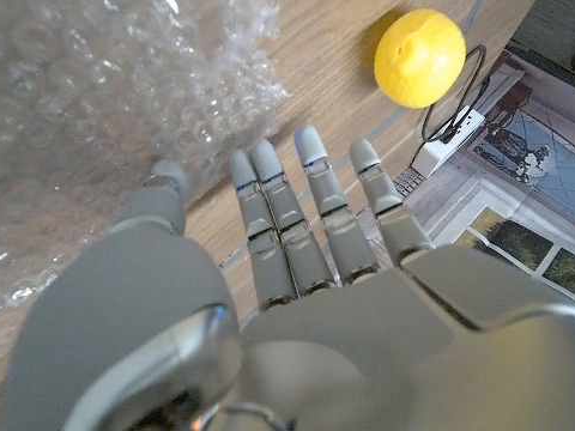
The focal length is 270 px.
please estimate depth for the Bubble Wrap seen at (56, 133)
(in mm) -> Depth: 103 millimetres.
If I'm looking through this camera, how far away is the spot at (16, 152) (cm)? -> Roughly 9.9 centimetres.
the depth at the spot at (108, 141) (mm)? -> Its depth is about 118 millimetres.
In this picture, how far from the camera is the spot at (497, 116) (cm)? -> Around 59.6 centimetres.
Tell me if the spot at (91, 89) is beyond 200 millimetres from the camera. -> No.
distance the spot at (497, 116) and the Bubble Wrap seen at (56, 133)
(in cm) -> Around 76.3 centimetres, point to point.
